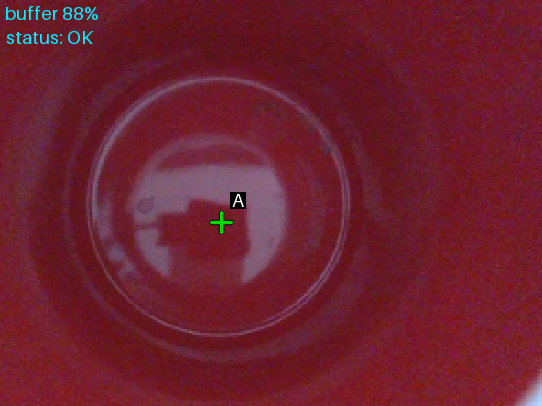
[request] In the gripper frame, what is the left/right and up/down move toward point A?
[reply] 0 millimeters to the left, 29 millimeters up.
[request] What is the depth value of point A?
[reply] 110 millimeters.
